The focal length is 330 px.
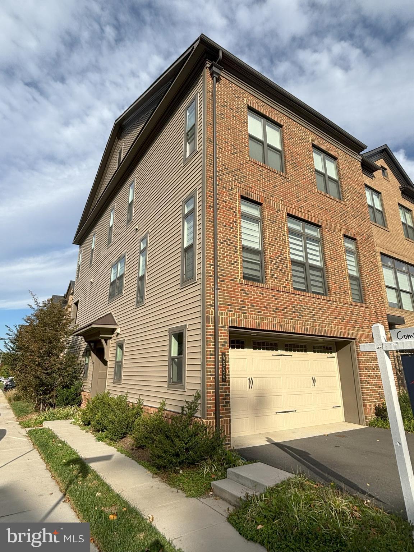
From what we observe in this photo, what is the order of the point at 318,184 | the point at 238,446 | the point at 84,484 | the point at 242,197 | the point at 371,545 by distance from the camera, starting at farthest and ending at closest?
the point at 318,184, the point at 242,197, the point at 238,446, the point at 84,484, the point at 371,545

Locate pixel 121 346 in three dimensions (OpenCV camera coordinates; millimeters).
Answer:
(-3230, 2659, 12516)

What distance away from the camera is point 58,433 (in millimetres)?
9984

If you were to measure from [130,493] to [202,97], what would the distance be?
9.24m

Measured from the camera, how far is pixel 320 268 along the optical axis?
33.7ft

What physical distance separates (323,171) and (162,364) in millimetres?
8621

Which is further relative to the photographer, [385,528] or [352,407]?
[352,407]

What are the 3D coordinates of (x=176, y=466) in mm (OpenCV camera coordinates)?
(-544, 3416, 5926)

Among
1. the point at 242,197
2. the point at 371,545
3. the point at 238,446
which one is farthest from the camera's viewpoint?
the point at 242,197

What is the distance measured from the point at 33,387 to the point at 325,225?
13.4 meters

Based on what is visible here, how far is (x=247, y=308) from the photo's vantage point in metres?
7.88

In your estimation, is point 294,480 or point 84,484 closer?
point 294,480

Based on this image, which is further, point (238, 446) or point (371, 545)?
point (238, 446)

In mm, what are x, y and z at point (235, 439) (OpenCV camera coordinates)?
(671, 3844, 7766)

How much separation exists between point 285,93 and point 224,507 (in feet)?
36.5

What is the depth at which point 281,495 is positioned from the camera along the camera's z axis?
416 centimetres

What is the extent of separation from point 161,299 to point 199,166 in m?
3.83

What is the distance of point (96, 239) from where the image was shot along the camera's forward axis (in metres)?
18.4

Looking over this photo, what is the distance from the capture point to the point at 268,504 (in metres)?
4.12

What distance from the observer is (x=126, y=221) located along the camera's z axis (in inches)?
550

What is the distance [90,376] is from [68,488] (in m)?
10.2

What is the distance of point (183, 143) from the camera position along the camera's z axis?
9922 mm

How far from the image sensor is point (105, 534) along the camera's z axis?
12.6 feet
